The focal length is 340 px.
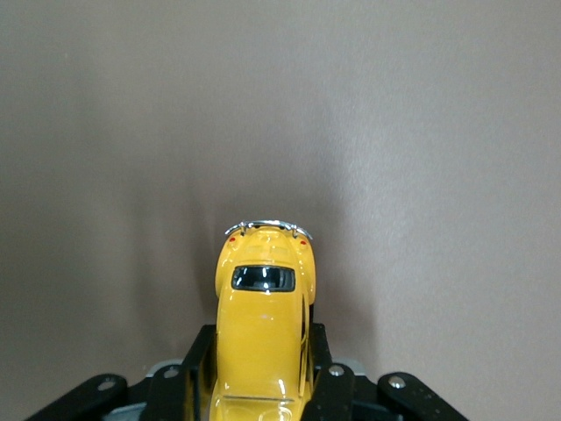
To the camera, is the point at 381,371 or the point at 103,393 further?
the point at 381,371

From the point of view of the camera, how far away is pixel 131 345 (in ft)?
0.560

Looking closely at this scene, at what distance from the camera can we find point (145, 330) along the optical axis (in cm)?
17.0

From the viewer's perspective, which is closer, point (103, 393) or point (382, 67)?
point (103, 393)

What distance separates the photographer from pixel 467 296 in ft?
0.519

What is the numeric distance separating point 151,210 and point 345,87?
110 millimetres

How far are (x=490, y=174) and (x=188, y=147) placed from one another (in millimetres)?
142

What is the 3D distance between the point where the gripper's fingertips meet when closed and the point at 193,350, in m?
0.040

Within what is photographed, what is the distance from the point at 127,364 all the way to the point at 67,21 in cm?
17.2

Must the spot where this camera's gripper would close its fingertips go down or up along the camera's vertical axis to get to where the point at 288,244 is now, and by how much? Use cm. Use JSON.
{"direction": "up", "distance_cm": 5.0}

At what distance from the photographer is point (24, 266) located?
171 mm

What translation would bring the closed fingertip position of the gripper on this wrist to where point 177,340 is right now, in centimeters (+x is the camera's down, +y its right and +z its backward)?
(0.1, -4.3, -0.5)

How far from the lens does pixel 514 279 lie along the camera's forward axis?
0.156m

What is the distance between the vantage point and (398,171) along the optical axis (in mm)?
158

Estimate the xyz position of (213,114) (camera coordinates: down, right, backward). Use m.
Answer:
(-0.048, -0.033, -0.162)

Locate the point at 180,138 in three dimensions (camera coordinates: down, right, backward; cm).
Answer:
(-3.7, -5.0, -16.4)

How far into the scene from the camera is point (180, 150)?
0.538 ft

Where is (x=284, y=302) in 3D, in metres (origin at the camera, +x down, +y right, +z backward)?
(0.034, 0.000, -0.131)

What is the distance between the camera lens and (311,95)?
15.8 centimetres

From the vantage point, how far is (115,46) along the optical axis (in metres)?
0.164

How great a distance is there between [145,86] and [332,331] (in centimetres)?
14.9

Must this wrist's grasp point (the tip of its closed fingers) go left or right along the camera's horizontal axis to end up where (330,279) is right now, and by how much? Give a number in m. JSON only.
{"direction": "right", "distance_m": 0.033}

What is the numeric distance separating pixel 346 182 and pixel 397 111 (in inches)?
1.59

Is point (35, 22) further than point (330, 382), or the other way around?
point (35, 22)
